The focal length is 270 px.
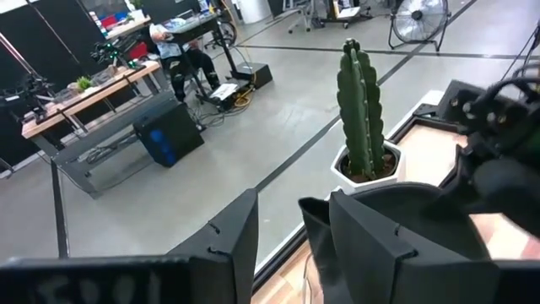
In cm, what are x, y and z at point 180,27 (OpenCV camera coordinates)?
(-94.3, -129.6, 277.3)

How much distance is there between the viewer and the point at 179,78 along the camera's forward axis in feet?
10.562

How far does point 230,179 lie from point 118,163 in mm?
1495

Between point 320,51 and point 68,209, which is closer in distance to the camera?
point 68,209

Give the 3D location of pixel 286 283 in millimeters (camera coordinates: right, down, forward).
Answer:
(28, 257, 543)

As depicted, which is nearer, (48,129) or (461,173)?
(461,173)

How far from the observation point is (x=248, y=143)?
2.514 meters

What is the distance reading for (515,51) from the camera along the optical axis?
2.305m

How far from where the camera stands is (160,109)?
247.7 cm

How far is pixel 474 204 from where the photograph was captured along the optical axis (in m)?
0.258

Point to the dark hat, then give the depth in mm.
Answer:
(423, 210), 297 mm

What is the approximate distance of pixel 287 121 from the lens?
260.3cm

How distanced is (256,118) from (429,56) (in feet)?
5.997

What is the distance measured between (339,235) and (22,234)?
3.299 m

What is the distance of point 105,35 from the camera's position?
11.254 ft

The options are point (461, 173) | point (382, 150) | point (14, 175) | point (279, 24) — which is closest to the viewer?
point (461, 173)

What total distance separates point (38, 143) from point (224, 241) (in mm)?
2864

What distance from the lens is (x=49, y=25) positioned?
122.16 inches
